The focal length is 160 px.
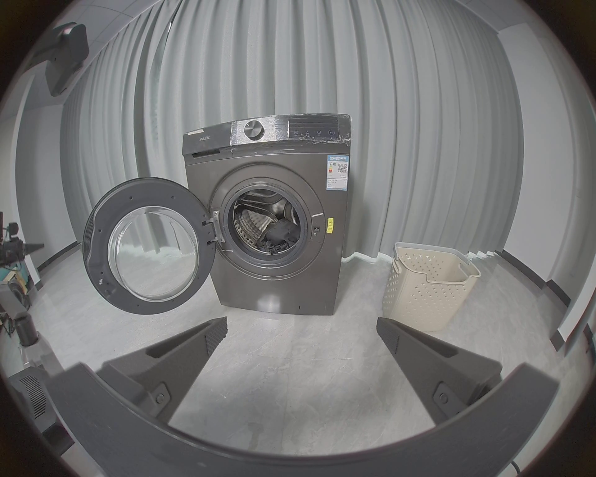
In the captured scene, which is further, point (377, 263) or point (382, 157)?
point (377, 263)

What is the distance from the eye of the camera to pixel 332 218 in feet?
1.768

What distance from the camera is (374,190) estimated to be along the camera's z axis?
105.3cm

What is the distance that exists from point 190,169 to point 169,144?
0.882m

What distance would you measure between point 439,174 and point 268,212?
1274mm

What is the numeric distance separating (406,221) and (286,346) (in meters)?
1.173

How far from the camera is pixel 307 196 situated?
1.723 ft

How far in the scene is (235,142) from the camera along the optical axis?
0.451 m

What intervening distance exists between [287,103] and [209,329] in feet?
3.802

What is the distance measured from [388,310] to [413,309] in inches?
4.98

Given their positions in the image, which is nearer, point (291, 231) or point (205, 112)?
point (291, 231)

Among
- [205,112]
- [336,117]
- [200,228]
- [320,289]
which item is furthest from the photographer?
[205,112]

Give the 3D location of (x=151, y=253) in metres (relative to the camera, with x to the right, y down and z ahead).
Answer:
(-1.499, 0.159, 1.287)

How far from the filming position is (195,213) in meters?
0.492

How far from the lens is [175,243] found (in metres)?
1.308

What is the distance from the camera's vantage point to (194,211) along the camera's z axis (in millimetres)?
489

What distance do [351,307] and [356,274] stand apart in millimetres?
314

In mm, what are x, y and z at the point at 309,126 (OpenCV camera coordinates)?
(32, -335, 424)

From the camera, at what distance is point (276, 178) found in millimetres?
508

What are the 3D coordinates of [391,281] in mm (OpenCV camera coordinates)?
(440, 207, 687)

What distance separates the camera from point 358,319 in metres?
0.725

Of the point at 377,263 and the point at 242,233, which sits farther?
the point at 377,263

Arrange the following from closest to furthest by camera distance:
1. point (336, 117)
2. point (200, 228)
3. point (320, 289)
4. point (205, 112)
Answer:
1. point (336, 117)
2. point (200, 228)
3. point (320, 289)
4. point (205, 112)
